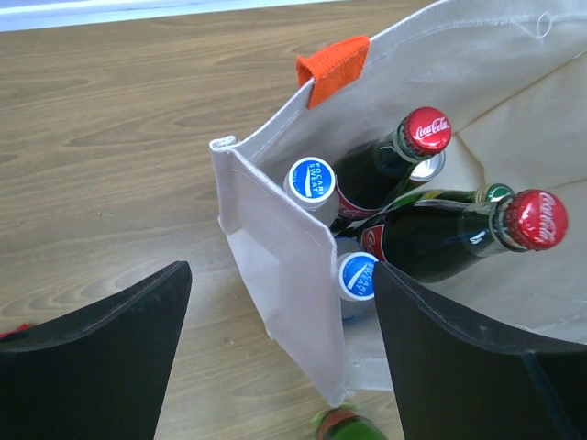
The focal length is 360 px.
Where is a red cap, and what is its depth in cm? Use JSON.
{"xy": [537, 219], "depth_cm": 15.6}
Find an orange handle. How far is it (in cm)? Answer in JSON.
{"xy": [335, 66], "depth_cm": 18.1}
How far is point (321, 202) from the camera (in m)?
0.222
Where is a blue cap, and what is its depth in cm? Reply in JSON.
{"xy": [355, 272], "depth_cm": 21.8}
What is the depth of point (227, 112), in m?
0.435
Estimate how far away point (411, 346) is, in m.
0.100
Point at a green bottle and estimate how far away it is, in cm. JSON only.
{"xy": [490, 192], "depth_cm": 26.4}
